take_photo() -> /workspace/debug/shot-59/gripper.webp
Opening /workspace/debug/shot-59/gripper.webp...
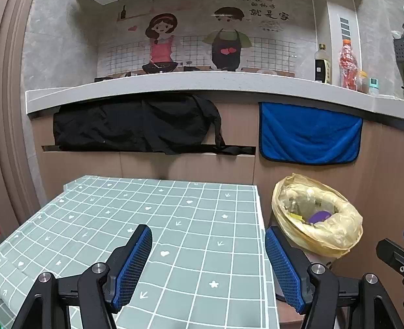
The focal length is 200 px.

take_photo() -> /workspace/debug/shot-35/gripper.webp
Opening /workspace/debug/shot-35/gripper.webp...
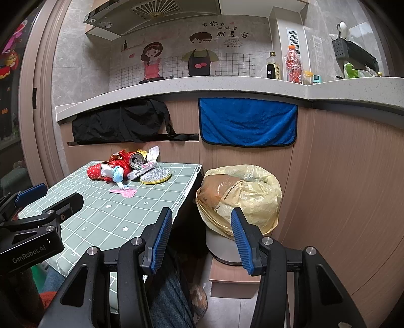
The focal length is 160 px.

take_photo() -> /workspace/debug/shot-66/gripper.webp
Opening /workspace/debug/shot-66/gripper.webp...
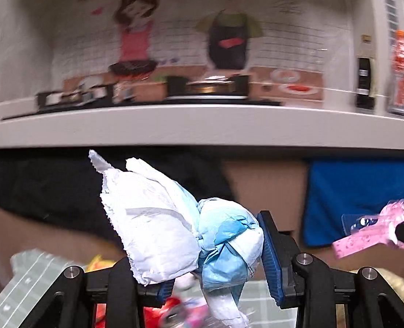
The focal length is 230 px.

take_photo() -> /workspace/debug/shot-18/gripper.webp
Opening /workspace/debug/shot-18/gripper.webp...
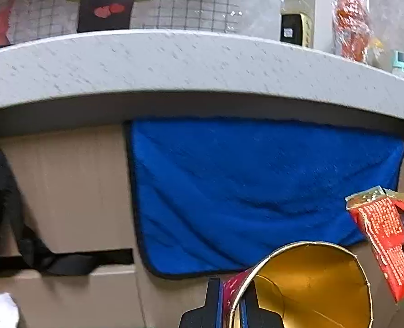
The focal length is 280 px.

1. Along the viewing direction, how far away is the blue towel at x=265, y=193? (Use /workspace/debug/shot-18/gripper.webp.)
286 millimeters
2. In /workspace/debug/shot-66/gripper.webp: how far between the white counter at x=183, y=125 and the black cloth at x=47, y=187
295 millimeters
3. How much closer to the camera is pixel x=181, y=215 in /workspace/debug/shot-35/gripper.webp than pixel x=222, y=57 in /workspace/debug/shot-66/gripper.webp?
425 millimeters
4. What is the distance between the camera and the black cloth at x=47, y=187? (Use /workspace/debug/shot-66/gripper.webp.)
357 millimeters
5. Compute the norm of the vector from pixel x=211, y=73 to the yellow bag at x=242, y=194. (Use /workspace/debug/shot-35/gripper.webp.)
944 millimeters
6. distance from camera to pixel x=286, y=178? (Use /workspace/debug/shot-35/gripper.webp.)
566 millimeters
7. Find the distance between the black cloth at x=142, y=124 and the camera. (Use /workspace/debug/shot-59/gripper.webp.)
576 millimeters
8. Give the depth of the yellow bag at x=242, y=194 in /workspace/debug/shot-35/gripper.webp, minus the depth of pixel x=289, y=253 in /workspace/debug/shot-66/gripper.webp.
280 millimeters
